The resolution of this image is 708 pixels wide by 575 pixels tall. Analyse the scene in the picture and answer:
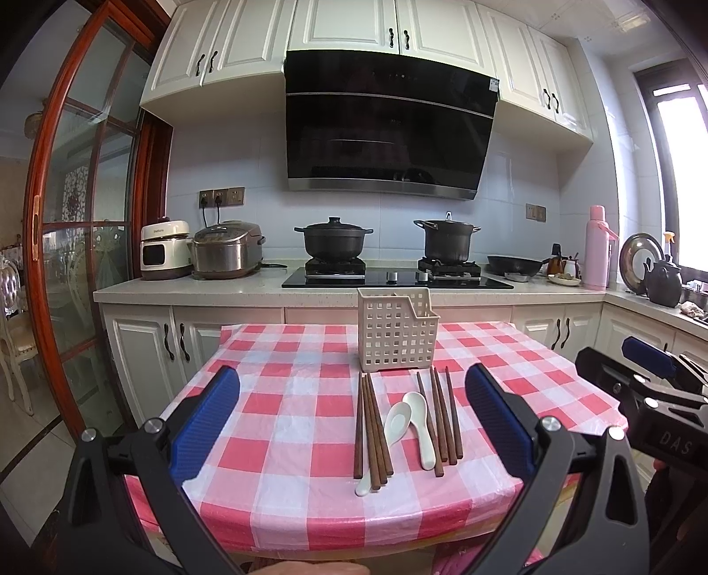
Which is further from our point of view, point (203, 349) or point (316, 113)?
point (316, 113)

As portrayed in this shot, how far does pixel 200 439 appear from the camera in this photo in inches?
2.94

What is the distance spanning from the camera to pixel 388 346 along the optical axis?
1.622 ft

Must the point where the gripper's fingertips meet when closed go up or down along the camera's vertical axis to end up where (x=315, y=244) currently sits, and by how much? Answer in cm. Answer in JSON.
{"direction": "up", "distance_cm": 20.2}

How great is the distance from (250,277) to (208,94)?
2.871 ft

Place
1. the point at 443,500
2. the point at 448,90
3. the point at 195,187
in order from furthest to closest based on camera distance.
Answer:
the point at 195,187, the point at 448,90, the point at 443,500

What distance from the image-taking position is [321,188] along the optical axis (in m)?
1.178

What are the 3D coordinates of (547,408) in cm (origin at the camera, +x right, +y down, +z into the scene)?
(32.1, 19.3, 33.8)

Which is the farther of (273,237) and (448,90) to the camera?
(273,237)

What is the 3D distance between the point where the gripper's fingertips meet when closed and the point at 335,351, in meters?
0.480

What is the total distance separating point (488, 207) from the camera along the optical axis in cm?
133.1

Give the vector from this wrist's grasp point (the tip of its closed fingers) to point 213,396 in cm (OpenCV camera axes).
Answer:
(-5.3, 0.5, -4.1)

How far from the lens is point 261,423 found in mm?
339

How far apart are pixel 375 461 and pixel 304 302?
20.85 inches

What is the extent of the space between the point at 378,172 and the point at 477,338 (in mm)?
829

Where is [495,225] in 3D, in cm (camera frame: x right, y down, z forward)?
(79.6, -36.8, 135.5)

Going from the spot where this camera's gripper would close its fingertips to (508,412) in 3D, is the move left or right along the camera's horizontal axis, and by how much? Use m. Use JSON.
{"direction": "right", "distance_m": 0.054}

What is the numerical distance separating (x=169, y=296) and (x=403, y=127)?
109.3 cm

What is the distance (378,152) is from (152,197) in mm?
1200

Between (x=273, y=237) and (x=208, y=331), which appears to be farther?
(x=273, y=237)

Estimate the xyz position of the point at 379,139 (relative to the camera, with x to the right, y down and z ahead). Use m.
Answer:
(0.111, -0.644, 1.027)

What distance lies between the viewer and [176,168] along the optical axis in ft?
3.815

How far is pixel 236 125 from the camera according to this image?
3.755ft

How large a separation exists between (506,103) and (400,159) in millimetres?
608

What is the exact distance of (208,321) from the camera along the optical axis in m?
0.756

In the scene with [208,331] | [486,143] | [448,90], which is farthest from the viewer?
[486,143]

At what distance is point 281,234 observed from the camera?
128.7cm
